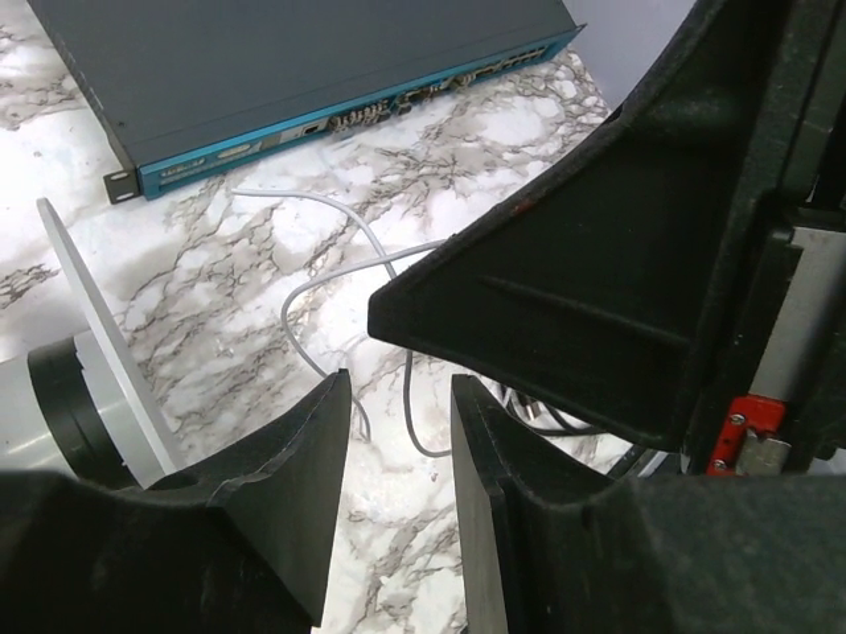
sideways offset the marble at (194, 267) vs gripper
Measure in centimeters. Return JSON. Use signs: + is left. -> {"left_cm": 16.0}
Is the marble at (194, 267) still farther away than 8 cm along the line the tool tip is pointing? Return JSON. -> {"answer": true}
